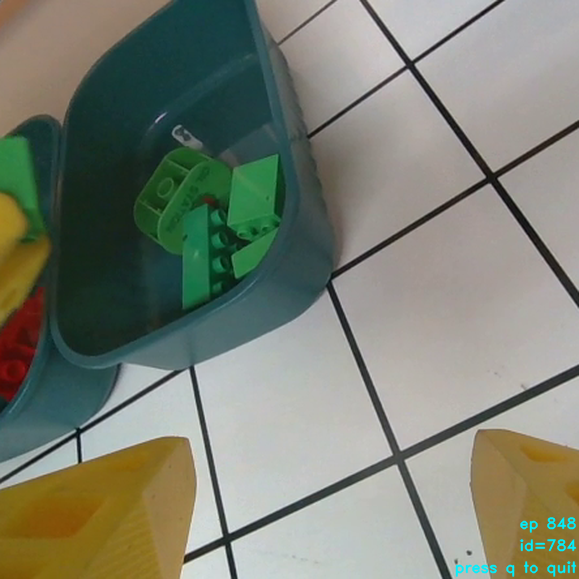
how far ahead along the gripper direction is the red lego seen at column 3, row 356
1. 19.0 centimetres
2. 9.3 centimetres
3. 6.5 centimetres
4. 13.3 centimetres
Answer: 1
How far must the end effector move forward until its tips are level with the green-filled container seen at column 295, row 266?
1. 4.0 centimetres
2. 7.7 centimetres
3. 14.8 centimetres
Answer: 3
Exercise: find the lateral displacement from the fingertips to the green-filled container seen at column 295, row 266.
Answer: 1.4 centimetres to the left
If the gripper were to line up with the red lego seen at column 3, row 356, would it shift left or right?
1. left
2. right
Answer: 1
